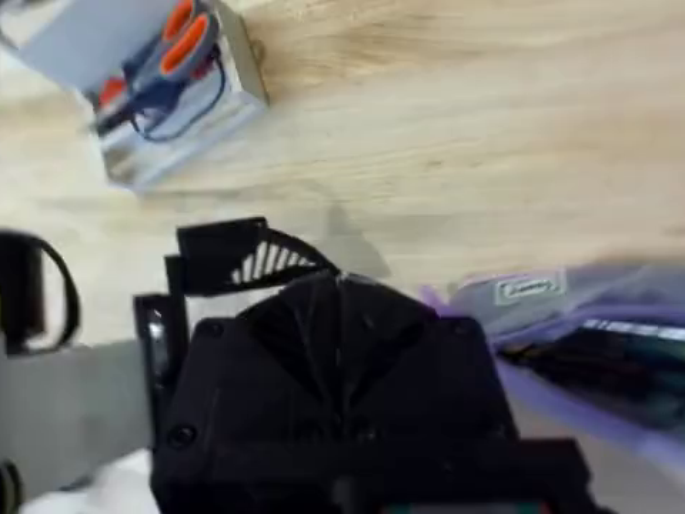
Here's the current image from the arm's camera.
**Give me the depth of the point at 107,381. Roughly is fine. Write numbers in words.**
twenty-four centimetres

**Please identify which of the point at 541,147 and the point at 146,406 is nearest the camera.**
the point at 146,406

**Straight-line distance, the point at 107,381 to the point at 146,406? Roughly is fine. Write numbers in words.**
three centimetres

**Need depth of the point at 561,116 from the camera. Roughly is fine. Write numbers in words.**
thirty-seven centimetres

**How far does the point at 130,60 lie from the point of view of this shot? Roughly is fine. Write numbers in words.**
fifty-one centimetres

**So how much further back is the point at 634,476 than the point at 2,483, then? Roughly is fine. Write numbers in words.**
fifteen centimetres

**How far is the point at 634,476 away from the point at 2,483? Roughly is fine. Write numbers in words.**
thirty-four centimetres

